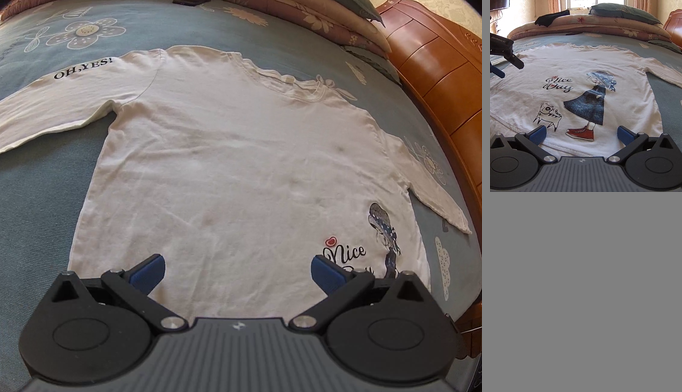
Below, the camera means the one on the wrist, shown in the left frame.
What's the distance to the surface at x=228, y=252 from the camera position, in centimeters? Around 18.1 cm.
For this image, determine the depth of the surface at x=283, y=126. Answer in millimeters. Around 283 mm.
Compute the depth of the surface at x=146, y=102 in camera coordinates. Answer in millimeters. Around 214 mm.
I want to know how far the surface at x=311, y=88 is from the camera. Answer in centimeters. Around 37.2 cm.
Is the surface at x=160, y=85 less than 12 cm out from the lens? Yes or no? No.
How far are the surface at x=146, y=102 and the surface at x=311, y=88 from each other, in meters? Around 0.307 m.
